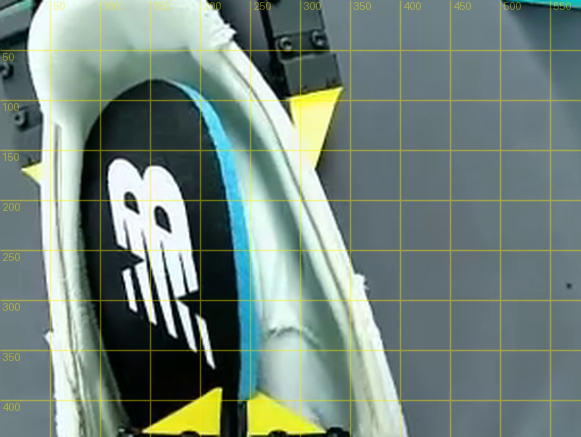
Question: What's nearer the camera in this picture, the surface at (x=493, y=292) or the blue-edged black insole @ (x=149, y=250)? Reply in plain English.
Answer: Should be the blue-edged black insole @ (x=149, y=250).

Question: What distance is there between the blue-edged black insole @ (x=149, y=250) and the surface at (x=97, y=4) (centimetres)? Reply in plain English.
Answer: The distance is about 6.2 cm.

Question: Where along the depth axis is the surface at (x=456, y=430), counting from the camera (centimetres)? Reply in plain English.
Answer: Close to 16.6 cm.

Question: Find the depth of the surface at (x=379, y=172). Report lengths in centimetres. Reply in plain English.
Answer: Roughly 18.5 cm from the viewpoint.

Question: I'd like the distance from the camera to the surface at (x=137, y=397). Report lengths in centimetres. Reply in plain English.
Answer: Around 10.3 cm.

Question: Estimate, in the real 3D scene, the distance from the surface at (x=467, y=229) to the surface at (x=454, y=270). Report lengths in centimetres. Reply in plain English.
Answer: 2.1 cm

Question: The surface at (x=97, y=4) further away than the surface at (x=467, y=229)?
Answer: No

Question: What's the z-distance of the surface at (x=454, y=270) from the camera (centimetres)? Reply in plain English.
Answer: It's about 17.9 cm away.

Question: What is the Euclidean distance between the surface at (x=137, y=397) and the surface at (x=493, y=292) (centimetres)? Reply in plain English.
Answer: Somewhere around 16.3 cm.

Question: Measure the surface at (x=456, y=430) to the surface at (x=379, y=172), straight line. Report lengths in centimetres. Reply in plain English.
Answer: That's roughly 12.9 cm.

